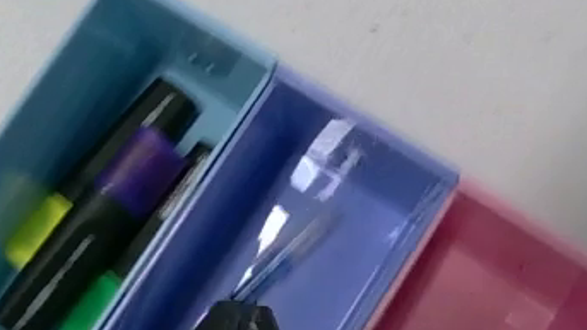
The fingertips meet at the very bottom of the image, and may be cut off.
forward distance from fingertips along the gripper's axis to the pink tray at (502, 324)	8 cm
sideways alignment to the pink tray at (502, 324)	right by 11 cm
